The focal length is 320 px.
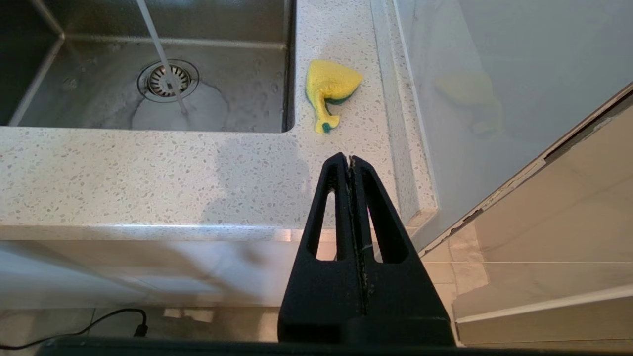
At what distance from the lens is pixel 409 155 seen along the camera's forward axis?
0.929ft

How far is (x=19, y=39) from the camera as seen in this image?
0.554 metres

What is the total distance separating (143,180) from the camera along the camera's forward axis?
28.7cm

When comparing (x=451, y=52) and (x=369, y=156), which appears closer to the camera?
(x=451, y=52)

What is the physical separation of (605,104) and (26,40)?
80.5 cm

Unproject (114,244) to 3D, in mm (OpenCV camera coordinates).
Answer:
(-194, 62, 303)

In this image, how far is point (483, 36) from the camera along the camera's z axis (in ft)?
0.663

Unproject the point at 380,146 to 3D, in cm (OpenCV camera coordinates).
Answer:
(6.3, -3.4, 32.6)

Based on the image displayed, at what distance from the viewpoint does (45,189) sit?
279mm

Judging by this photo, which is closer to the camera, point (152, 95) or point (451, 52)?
point (451, 52)

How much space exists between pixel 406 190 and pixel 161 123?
0.470 meters

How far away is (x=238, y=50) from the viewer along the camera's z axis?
66.7 centimetres

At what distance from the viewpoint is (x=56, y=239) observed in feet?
0.948

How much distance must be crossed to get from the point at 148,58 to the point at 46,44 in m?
0.182

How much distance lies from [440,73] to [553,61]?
0.113 m

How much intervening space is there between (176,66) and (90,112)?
7.00 inches

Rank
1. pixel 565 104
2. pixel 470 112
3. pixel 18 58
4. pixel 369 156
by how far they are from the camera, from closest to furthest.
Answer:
pixel 565 104, pixel 470 112, pixel 369 156, pixel 18 58

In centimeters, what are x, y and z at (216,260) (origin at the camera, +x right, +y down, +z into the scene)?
(-11.1, 8.8, 34.9)

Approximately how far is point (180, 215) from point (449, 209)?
0.733ft

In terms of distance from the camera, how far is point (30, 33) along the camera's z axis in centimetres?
57.6

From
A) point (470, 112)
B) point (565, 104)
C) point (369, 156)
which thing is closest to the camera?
point (565, 104)

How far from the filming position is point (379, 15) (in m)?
0.389

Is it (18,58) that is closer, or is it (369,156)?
(369,156)
